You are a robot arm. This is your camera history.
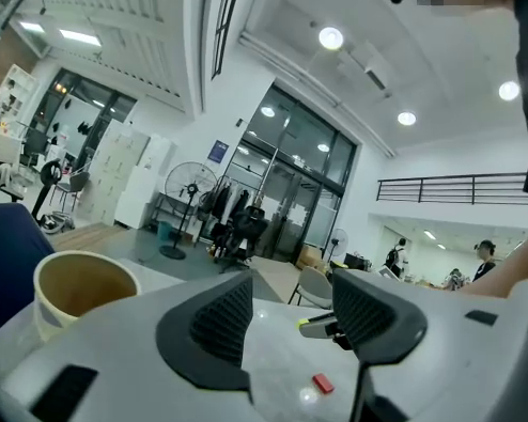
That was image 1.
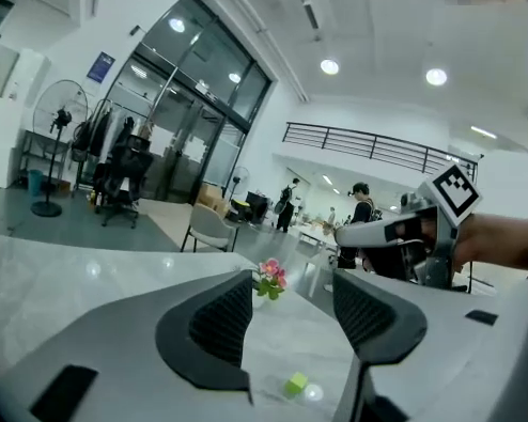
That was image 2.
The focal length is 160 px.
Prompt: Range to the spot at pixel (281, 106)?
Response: About 4.90 metres.

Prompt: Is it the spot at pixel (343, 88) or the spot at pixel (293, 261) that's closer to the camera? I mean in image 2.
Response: The spot at pixel (293, 261).

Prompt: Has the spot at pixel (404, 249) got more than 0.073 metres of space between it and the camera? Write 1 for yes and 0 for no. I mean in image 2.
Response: 1

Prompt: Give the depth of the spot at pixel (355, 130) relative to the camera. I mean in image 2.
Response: Roughly 4.01 metres from the viewpoint.

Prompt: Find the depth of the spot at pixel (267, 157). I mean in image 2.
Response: It's 5.36 metres away.

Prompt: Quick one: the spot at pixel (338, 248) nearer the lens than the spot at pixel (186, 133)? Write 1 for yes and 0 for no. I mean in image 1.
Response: 0

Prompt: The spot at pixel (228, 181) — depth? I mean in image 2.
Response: I'd say 4.83 metres.

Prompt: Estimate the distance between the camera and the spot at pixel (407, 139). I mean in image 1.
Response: Roughly 3.99 metres from the viewpoint.

